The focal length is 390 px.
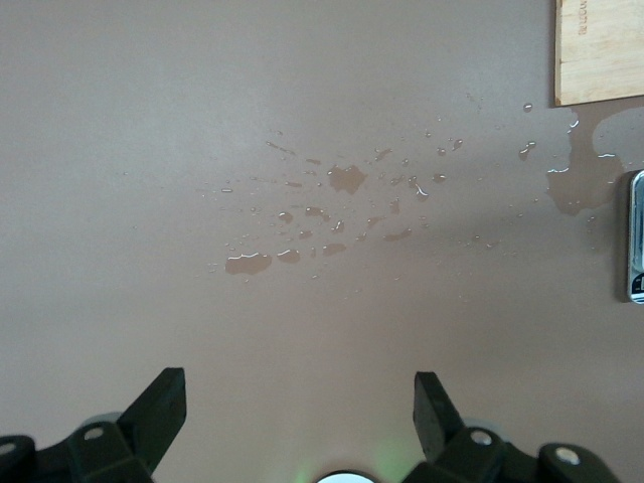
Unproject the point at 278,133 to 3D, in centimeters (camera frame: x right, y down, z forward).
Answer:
(-6.7, -16.0, 55.5)

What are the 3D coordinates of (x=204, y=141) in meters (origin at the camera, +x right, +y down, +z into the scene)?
(-0.173, -0.150, 0.560)

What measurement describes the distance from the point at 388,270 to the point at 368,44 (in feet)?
1.055

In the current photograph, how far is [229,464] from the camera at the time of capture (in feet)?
2.297

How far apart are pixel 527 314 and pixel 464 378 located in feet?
0.484

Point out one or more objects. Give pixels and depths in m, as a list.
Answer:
- wooden cutting board (598,50): 0.508 m

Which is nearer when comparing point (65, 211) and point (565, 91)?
point (565, 91)

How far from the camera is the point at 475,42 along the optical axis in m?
0.520

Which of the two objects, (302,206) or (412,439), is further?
(412,439)

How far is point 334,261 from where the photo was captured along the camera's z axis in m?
0.602

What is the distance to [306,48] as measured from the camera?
0.526m

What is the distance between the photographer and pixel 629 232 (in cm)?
56.4

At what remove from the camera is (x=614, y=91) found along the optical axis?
20.47 inches

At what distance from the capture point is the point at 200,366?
0.652m

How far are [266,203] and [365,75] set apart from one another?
22.8cm

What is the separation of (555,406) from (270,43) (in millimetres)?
731

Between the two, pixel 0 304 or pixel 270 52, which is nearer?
pixel 270 52

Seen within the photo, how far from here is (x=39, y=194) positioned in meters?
0.583
